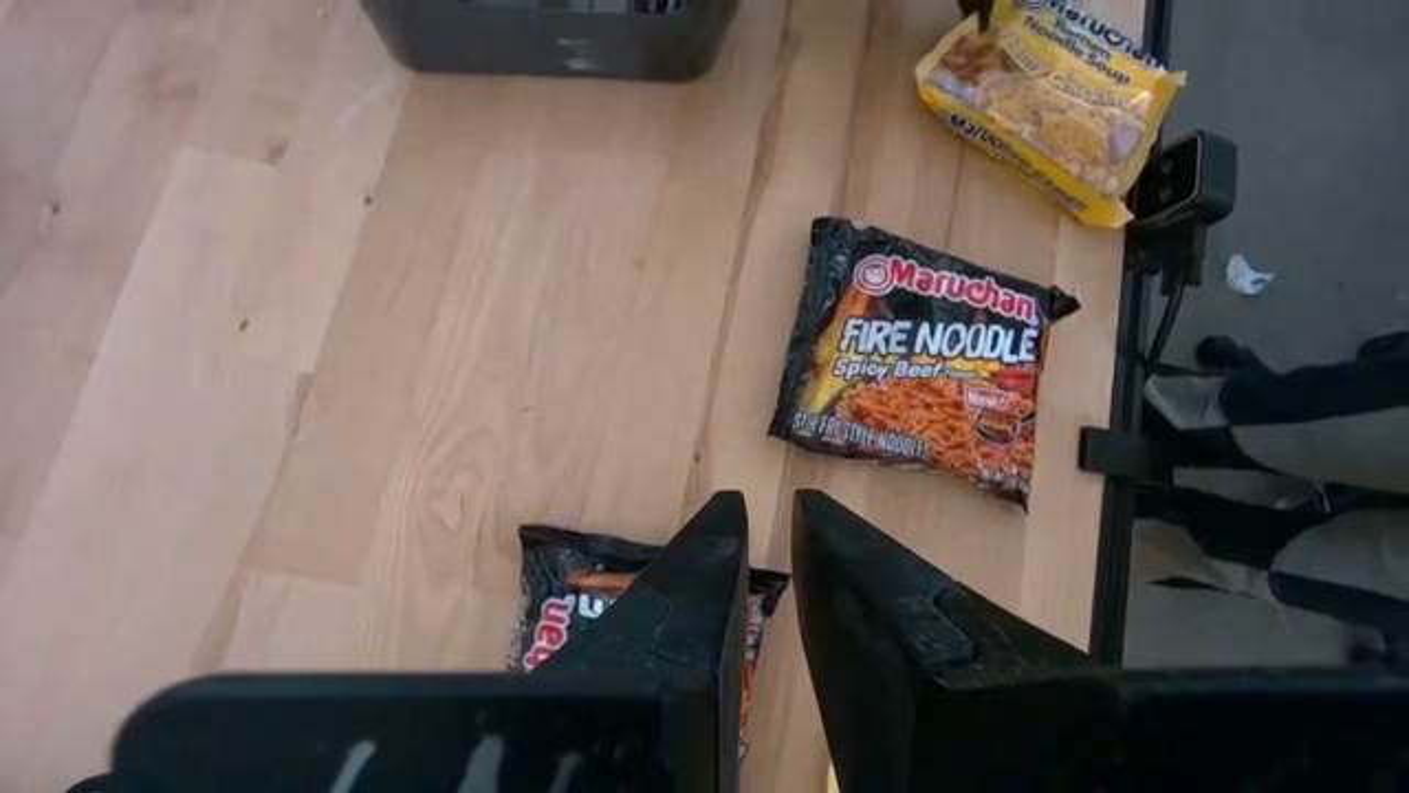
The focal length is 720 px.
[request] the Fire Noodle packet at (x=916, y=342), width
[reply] About 12.8 centimeters, judging by the image.
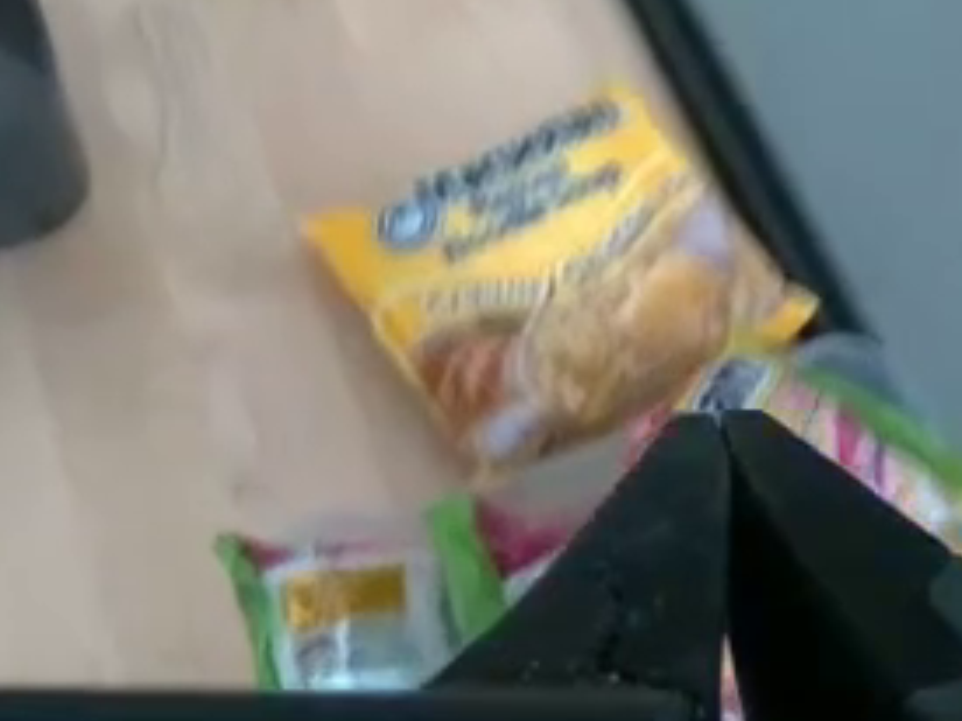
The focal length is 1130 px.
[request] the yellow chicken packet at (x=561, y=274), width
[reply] About 12.6 centimeters, judging by the image.
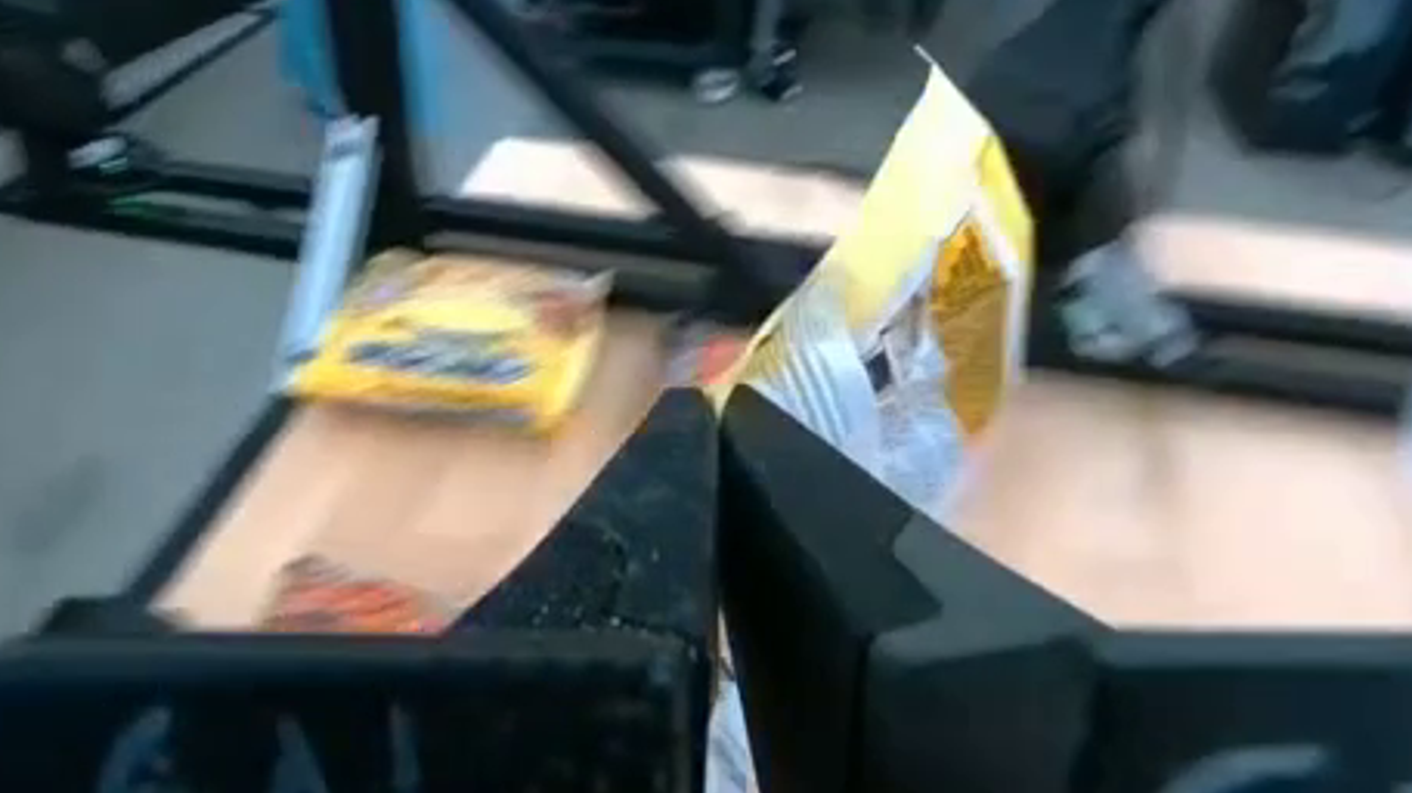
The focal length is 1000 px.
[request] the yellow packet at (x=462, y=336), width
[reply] About 14.1 centimeters, judging by the image.
